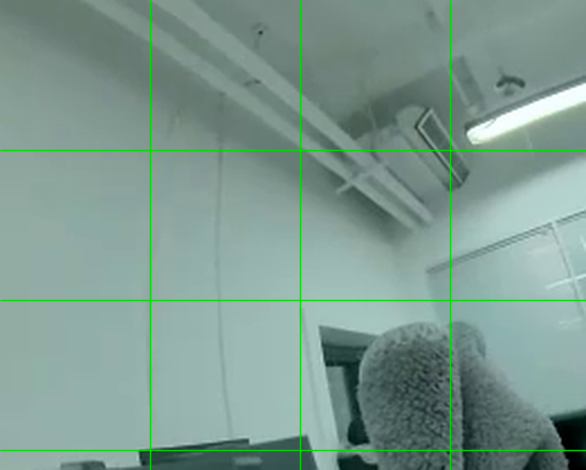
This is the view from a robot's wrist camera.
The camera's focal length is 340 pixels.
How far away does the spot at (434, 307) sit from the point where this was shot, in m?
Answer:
2.68
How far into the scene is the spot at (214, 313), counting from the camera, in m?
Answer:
1.63
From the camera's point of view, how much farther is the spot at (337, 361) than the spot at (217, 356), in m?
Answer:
0.96
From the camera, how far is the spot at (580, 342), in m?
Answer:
1.69
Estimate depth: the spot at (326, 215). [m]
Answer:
2.60
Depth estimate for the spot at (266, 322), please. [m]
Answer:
1.79
